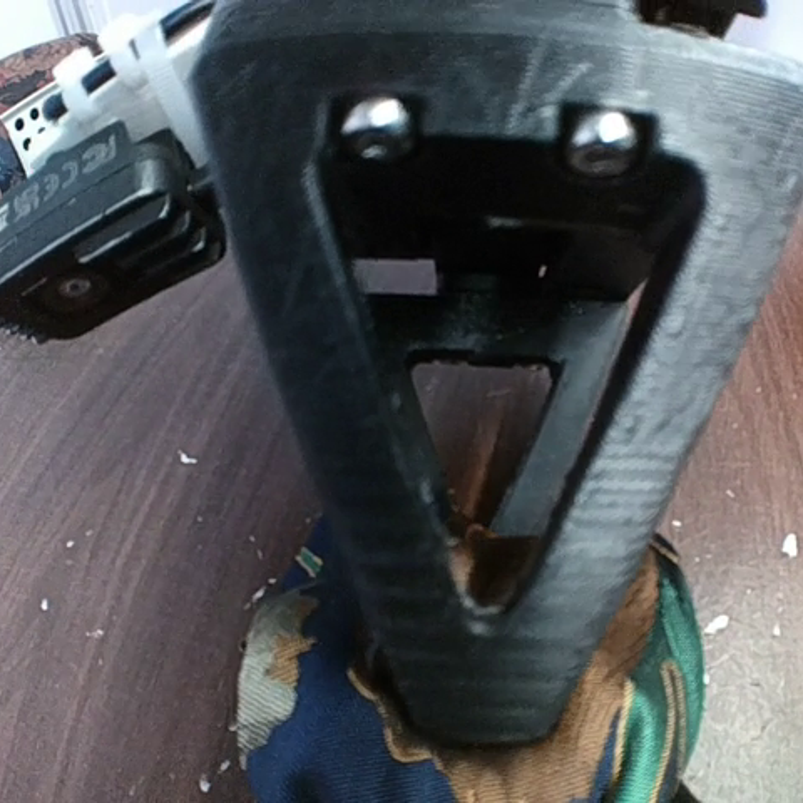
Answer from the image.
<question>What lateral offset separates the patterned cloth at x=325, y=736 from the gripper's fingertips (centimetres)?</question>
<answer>left 1.8</answer>
